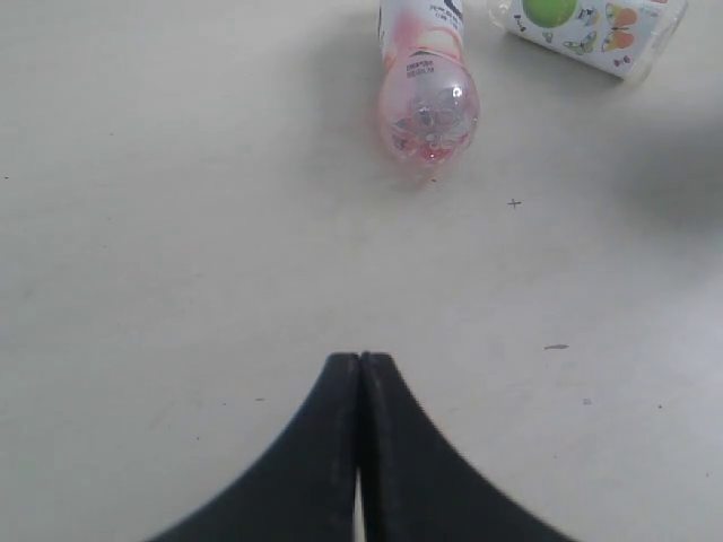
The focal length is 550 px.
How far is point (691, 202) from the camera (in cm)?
38.6
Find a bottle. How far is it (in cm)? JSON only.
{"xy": [427, 96], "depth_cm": 34.2}
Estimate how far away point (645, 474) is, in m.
0.272
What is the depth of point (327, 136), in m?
0.399
